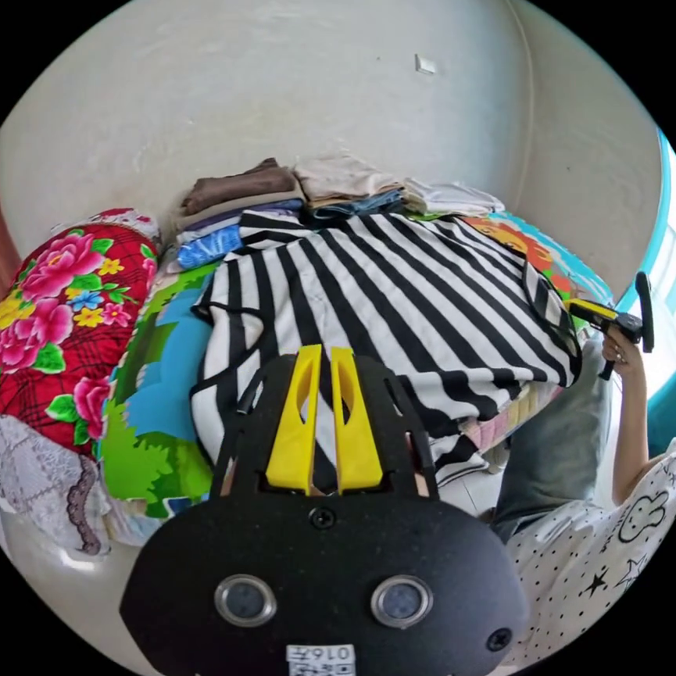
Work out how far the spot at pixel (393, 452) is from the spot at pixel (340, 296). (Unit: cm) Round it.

It comes to 36 cm.

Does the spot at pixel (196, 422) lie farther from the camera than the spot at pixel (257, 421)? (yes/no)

Yes.

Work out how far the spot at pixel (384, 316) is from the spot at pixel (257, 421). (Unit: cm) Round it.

The distance is about 31 cm.

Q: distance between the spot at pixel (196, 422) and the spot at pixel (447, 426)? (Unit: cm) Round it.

~32 cm

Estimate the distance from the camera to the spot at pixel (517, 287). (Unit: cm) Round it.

Depth: 39 cm.

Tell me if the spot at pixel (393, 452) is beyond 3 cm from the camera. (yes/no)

Yes.

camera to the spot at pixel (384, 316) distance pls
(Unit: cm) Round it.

The depth is 36 cm.

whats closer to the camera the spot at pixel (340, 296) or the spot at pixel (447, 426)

That's the spot at pixel (447, 426).

